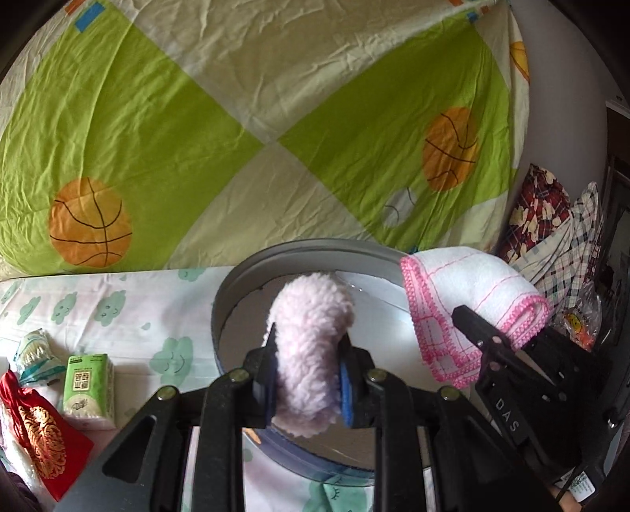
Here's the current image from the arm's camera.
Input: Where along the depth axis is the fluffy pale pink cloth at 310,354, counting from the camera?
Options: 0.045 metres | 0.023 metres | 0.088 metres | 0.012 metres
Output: 0.088 metres
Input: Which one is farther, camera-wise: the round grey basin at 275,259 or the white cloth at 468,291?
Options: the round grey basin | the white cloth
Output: the round grey basin
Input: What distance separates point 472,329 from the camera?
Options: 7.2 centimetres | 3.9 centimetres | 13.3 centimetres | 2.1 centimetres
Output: 13.3 centimetres
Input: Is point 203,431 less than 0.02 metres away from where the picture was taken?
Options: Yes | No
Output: No
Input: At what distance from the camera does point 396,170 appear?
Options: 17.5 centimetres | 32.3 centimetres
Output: 32.3 centimetres
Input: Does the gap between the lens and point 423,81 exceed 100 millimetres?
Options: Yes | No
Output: Yes
